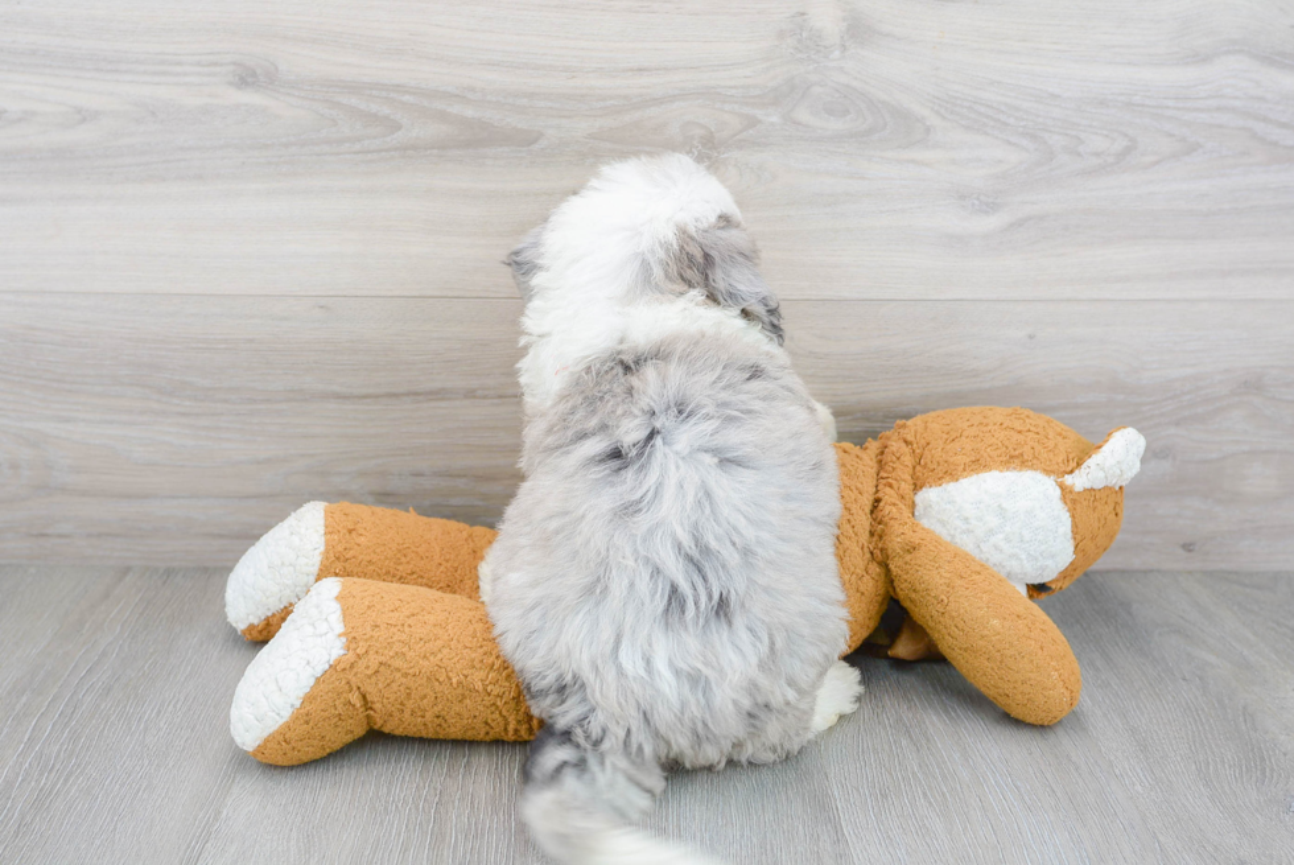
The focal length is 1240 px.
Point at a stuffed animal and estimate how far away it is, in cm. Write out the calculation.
Pixel: (893, 540)
Opposite edges: (246, 672), (1117, 520)
Size in the image = √((1117 - 246)² + (672 - 520)²) = 884 px
Real size ≈ 54.0 cm
Distance from the camera = focal length × real size / size in the image = 1240 × 54.0 / 884 = 75.7 cm
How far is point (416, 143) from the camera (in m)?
0.82
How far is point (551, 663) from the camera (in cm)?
65.4
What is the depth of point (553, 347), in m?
0.70
